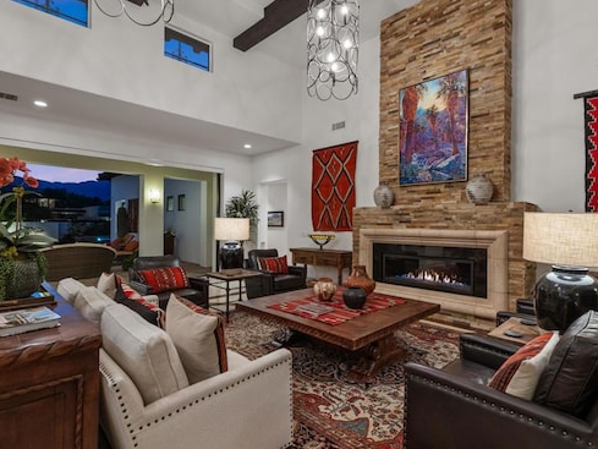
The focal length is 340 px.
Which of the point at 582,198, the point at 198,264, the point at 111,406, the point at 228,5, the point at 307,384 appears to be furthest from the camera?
the point at 198,264

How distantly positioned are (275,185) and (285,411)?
667cm

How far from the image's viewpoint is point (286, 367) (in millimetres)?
1642

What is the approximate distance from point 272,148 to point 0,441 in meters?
6.73

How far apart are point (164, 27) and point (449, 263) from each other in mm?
5224

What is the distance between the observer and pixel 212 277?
166 inches

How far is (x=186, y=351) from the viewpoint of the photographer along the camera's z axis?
146 cm

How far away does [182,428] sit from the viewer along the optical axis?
1272 mm

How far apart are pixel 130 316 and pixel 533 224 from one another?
2343 millimetres

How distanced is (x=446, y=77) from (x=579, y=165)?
193 centimetres

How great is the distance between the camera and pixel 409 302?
10.7 ft

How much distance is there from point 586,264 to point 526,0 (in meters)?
3.91

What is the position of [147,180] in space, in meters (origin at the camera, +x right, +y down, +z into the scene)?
(-3.58, -1.05, 8.21)

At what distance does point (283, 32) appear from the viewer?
18.4ft

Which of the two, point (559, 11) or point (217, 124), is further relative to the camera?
point (217, 124)

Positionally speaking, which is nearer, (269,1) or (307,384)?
(307,384)

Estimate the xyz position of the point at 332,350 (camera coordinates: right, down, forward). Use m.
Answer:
(0.30, 1.13, 3.07)

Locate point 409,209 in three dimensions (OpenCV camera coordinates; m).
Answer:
(1.55, -0.21, 4.78)

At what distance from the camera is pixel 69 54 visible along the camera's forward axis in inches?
164

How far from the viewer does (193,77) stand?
531cm

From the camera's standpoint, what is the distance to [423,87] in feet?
15.9

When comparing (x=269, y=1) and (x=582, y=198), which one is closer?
(x=582, y=198)

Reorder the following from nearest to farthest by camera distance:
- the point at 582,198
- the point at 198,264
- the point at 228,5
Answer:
1. the point at 582,198
2. the point at 228,5
3. the point at 198,264
